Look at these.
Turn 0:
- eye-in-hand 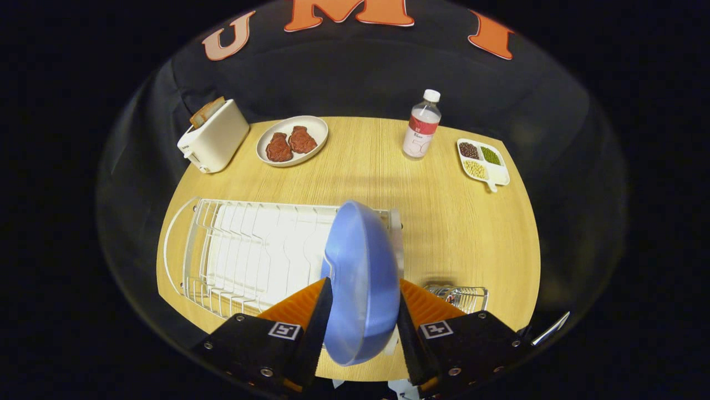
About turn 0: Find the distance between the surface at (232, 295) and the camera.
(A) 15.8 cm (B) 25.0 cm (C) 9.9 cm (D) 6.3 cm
(B) 25.0 cm
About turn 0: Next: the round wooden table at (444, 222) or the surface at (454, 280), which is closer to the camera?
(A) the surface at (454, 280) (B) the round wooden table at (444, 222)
(A) the surface at (454, 280)
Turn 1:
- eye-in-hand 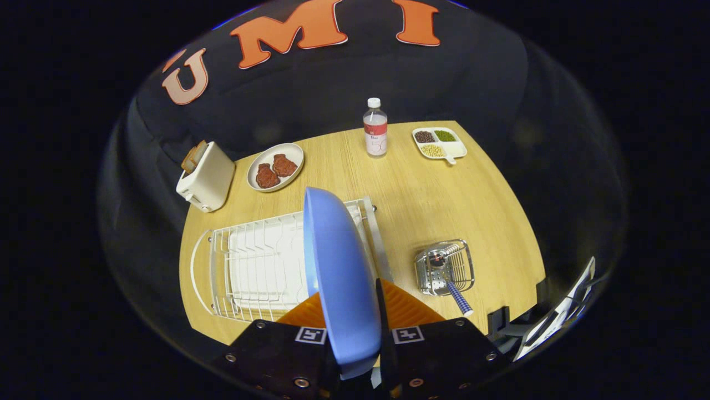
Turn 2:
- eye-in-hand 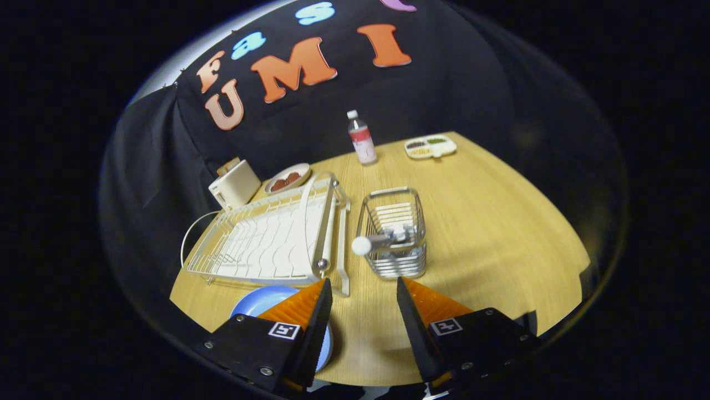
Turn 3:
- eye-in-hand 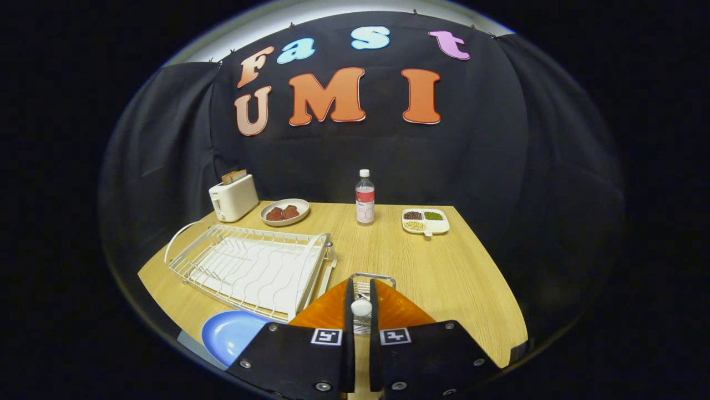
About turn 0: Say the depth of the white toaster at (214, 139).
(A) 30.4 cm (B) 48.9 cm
(A) 30.4 cm
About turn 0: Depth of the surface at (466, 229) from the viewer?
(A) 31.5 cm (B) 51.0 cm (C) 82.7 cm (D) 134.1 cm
(A) 31.5 cm
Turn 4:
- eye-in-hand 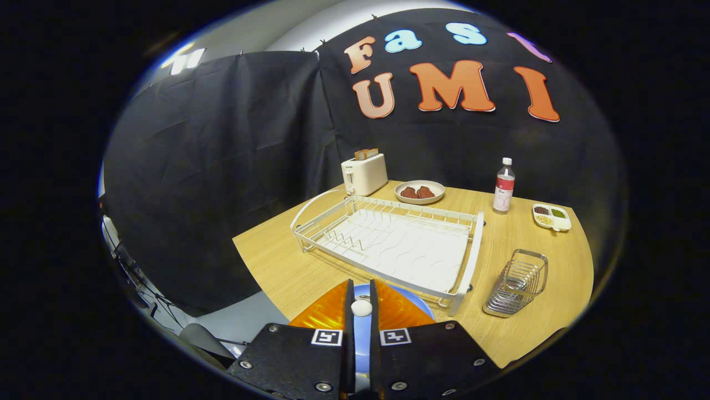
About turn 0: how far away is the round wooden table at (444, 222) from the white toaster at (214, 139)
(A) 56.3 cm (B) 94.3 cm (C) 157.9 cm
(A) 56.3 cm
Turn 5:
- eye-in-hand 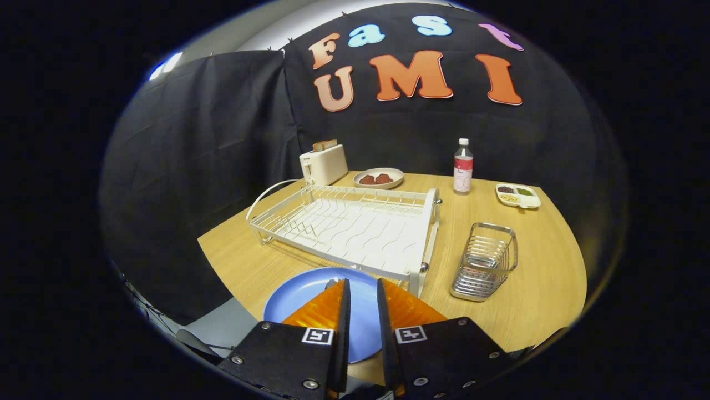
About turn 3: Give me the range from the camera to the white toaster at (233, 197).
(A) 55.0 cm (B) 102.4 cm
(A) 55.0 cm
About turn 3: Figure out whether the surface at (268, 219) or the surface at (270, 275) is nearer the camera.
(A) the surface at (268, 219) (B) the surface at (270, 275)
(B) the surface at (270, 275)
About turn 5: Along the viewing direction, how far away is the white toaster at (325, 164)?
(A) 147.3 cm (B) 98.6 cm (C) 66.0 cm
(C) 66.0 cm
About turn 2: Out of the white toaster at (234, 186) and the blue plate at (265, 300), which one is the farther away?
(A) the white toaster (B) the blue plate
(A) the white toaster
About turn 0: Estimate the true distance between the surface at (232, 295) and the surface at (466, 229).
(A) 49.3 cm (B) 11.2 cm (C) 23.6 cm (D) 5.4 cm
(A) 49.3 cm
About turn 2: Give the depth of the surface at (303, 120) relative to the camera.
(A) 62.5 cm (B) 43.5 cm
(A) 62.5 cm
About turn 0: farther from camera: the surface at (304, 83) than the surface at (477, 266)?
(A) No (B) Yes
(B) Yes
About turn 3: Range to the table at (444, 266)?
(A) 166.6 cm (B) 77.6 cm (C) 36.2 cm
(C) 36.2 cm
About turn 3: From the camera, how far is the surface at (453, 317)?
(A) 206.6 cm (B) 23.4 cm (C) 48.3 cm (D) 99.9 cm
(B) 23.4 cm
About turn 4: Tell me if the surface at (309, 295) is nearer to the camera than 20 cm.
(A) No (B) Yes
(A) No
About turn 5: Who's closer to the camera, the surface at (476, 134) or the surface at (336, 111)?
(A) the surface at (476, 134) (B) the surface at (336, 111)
(A) the surface at (476, 134)
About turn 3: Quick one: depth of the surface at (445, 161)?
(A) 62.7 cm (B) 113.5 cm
(A) 62.7 cm
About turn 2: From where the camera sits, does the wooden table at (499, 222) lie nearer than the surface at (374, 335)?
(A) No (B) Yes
(A) No
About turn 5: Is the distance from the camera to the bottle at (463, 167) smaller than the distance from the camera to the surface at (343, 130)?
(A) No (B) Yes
(B) Yes
